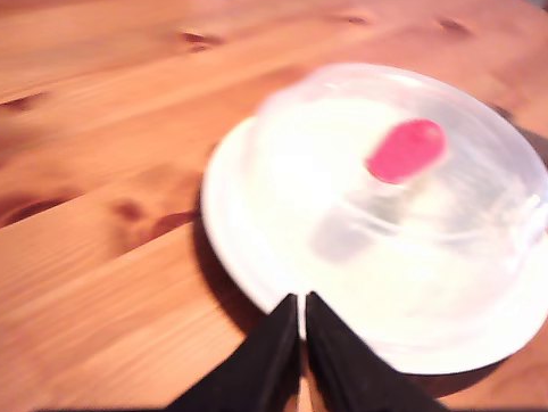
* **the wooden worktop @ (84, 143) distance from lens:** 31cm
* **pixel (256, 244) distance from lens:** 26cm
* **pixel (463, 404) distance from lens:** 24cm
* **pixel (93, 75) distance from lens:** 36cm
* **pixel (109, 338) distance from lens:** 23cm
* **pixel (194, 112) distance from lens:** 35cm
